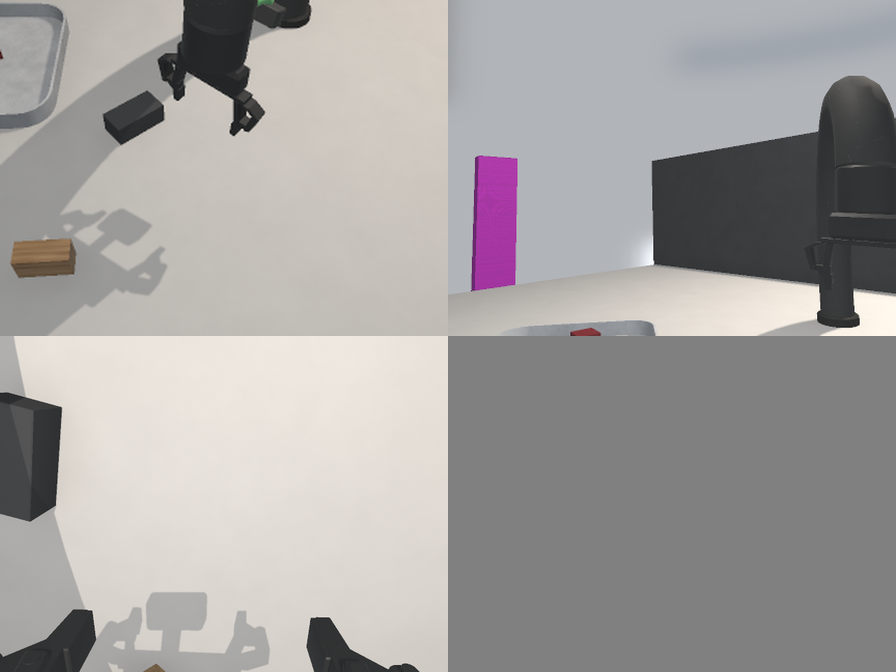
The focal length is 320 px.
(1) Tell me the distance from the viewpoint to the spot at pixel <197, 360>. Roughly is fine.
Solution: 23 cm
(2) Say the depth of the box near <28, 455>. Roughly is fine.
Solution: 23 cm
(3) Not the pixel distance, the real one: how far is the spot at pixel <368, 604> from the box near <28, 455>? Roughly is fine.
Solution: 31 cm
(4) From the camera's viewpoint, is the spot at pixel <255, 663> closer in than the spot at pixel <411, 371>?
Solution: no
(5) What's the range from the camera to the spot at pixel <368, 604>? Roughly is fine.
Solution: 29 cm
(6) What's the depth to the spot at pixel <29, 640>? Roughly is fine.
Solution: 34 cm
